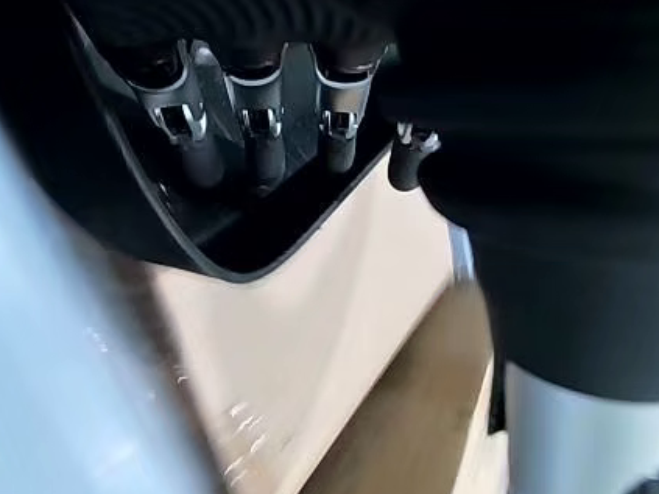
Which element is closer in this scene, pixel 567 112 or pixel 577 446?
pixel 567 112

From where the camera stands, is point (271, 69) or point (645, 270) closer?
point (645, 270)

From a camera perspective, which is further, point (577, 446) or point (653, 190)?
point (577, 446)

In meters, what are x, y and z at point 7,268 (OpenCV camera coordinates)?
(-0.068, 0.005, 0.099)

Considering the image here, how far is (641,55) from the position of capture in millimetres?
48

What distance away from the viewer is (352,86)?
0.126 m

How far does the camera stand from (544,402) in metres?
0.074

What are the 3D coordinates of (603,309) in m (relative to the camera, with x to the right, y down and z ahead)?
(0.033, 0.008, 0.061)

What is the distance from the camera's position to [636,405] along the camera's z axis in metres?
0.067

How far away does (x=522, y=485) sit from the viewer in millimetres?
84

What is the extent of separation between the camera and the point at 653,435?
69mm

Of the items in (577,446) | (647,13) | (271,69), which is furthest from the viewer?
(271,69)

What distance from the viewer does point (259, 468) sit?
0.611 ft

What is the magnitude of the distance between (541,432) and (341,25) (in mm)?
67

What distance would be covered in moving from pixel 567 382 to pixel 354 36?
0.191 ft

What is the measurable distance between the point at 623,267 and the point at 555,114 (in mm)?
19

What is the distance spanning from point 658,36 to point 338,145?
115 mm

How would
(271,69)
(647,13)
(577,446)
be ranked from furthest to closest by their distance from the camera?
1. (271,69)
2. (577,446)
3. (647,13)

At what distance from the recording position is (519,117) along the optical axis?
0.055 m

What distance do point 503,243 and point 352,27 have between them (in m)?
0.036

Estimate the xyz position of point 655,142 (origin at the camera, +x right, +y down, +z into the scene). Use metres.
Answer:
(0.031, -0.010, 0.051)

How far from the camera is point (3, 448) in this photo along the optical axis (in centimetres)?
10.0

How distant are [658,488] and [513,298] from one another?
3.8 cm
